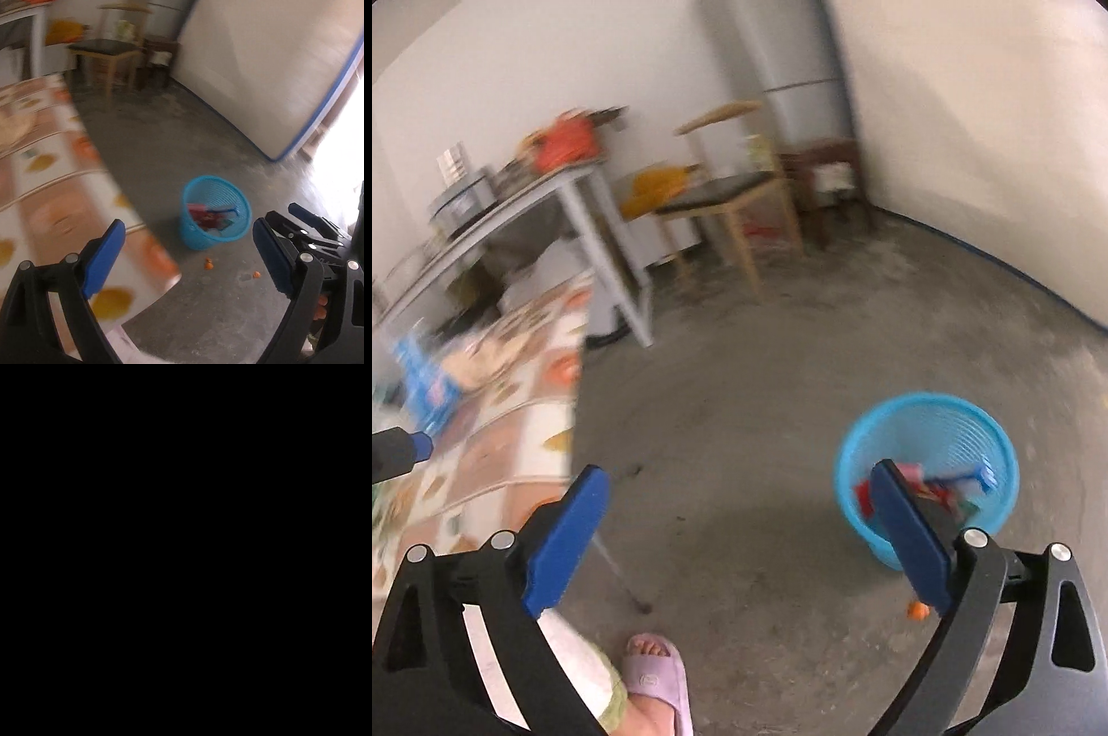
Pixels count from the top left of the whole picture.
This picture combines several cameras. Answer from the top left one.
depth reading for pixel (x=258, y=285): 660mm
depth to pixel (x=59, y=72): 1214mm
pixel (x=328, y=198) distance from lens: 1272mm
